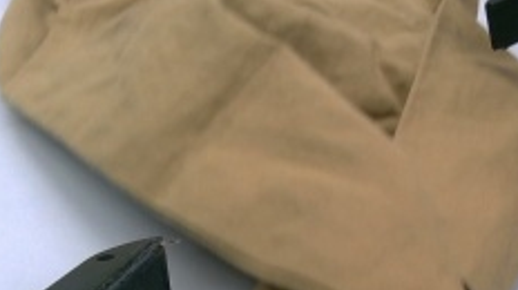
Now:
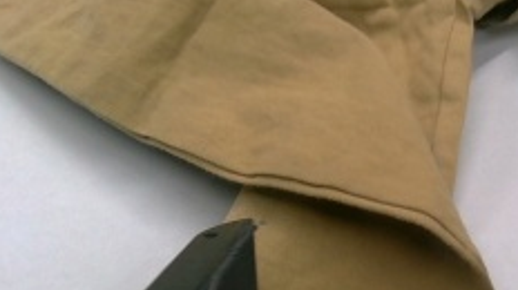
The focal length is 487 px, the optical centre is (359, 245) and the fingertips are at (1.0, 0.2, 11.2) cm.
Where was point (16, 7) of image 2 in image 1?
[49, 70]
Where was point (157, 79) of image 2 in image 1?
[181, 150]
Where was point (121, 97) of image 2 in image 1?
[142, 166]
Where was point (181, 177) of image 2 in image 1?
[201, 265]
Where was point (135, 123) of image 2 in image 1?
[152, 196]
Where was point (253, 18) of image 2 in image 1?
[287, 96]
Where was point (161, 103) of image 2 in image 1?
[183, 176]
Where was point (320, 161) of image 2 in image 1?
[343, 265]
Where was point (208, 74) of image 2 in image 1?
[235, 150]
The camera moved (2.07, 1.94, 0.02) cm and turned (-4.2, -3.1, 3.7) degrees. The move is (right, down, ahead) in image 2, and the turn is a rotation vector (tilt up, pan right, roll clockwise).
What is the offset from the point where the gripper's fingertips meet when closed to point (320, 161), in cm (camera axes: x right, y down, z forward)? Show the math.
Same point in image 1: (343, 265)
Lens distortion: small
Without the rotation = (343, 265) rotated by (4.2, 3.1, -3.7) degrees = (370, 229)
Disparity in y = 229 - 161 = 68 px
Pixels from centre = 229 - 245 = -16 px
Depth = (focal length · move down - pixels from centre · move ahead) / disparity = (487 · 1.94 - (-16) · 0.02) / 68 = (944.78 - (-0.32)) / 68 = 945.1 / 68 = 13.9 cm
Right of the camera = (x - centre x) · depth / focal length = (320 - 359) · 13.9 / 487 = -1.1 cm
Down from the camera = (y - centre y) · depth / focal length = (161 - 245) · 13.9 / 487 = -2.4 cm
Offset = (right, down, depth) - fingertips = (-1.1, -2.4, 13.9) - (1.0, 0.2, 11.2) = (-2.1, -2.6, 2.7) cm
Would closing now pinch that exact spot? no
